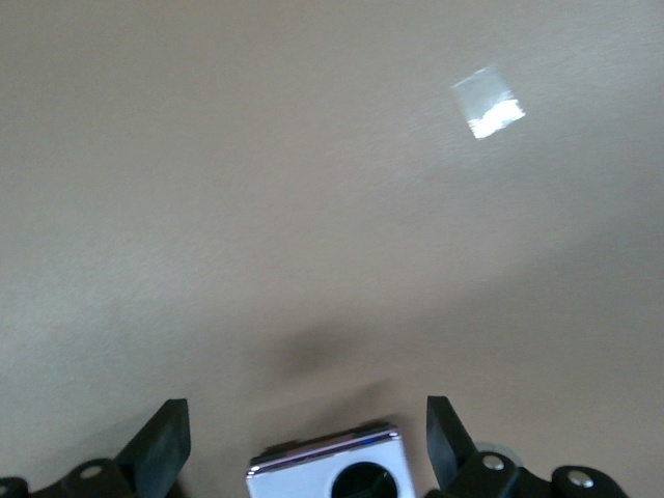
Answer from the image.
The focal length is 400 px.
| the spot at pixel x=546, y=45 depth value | 0.192 m |
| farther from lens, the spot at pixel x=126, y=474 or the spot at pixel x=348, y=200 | the spot at pixel x=348, y=200 |
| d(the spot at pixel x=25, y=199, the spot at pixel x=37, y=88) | 0.052 m |
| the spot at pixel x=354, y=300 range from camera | 0.195 m |
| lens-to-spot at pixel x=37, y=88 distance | 0.187 m |
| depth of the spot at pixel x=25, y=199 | 0.189 m |
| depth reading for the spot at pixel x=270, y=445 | 0.198 m |
